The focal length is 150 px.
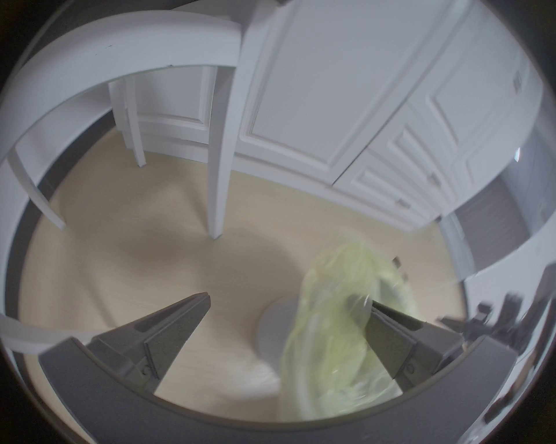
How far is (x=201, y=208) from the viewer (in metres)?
0.385

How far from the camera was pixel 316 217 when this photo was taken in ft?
1.765

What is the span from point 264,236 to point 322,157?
30.2cm

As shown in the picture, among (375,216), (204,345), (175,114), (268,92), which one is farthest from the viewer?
(375,216)

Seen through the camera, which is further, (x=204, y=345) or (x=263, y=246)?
(x=263, y=246)

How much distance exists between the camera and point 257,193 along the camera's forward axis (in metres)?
0.490

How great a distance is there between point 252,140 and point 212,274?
1.224 ft

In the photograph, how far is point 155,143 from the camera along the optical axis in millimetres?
378

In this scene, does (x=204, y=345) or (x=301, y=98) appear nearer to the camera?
(x=204, y=345)

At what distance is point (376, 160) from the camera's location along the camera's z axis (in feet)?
1.374

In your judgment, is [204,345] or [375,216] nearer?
[204,345]

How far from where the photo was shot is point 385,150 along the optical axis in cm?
38.0

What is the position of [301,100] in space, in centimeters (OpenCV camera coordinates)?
(5.6, -29.5, 29.6)

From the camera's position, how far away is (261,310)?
1.041ft

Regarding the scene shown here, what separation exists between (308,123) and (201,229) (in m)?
0.391

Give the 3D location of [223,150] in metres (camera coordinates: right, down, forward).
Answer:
(-0.064, -0.086, 0.162)

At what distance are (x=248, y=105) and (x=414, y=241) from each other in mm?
1235

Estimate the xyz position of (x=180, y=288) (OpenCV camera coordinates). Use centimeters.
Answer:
(-20.9, 14.1, 27.3)

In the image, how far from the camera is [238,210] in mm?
431

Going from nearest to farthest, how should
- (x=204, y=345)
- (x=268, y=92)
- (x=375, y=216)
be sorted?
1. (x=204, y=345)
2. (x=268, y=92)
3. (x=375, y=216)

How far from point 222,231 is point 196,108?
33.4 cm

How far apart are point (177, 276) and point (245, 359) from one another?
0.233 metres

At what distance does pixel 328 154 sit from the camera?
0.424m
